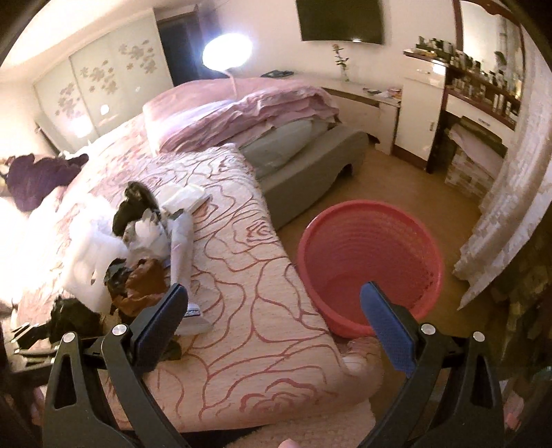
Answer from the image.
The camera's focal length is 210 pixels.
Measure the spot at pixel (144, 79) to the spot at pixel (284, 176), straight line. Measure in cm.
333.8 cm.

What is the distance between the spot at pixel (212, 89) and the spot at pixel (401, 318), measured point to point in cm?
137.5 cm.

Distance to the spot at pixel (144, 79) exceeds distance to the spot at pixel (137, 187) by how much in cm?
205.8 cm.

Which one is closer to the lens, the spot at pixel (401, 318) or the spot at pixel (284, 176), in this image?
The spot at pixel (401, 318).

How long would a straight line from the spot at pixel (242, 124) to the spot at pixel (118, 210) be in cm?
64.7 cm.

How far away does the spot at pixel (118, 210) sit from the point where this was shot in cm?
21.6 cm.

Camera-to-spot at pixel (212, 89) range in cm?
104.8 cm.

